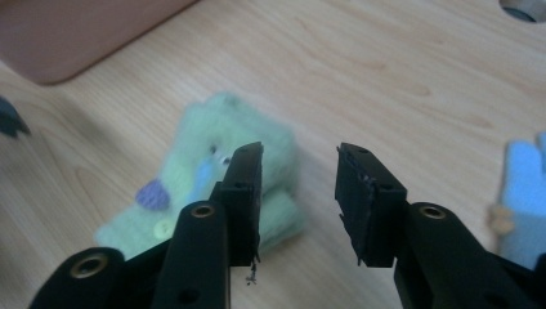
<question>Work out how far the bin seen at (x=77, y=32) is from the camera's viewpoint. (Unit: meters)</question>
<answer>~0.211 meters.</answer>
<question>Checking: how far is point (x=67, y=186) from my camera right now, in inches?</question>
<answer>~7.4 inches.</answer>
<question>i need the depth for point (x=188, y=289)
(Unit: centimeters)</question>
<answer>~4.8 centimeters.</answer>
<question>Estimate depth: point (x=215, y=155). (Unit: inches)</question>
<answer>~5.9 inches.</answer>
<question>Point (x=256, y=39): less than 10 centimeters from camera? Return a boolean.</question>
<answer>False</answer>
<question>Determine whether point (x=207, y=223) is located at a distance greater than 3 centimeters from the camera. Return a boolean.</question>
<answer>True</answer>
